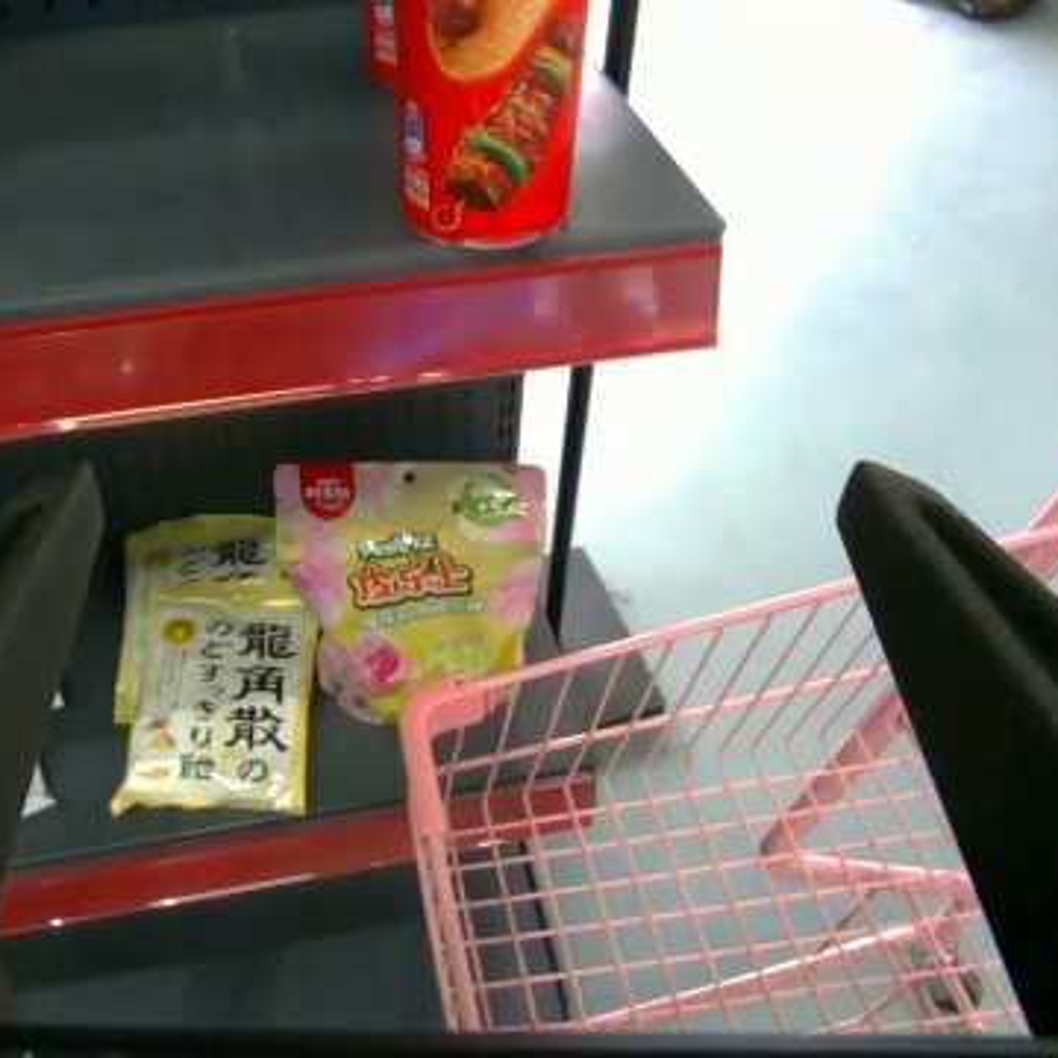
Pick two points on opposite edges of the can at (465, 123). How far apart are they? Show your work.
Physical span ≈ 5.9 cm
Edge pixels: (404, 123), (574, 123)
Span in pixels = 574 - 404 = 170 px
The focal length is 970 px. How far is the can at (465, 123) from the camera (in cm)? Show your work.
Depth = focal length * physical span / span in pixels = 970 * 5.9 / 170 = 33.7 cm
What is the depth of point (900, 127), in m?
2.42
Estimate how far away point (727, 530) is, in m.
1.59
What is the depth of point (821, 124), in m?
2.42
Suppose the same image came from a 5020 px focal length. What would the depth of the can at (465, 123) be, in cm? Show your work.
Depth = focal length * physical span / span in pixels = 5020 * 5.9 / 170 = 174.2 cm
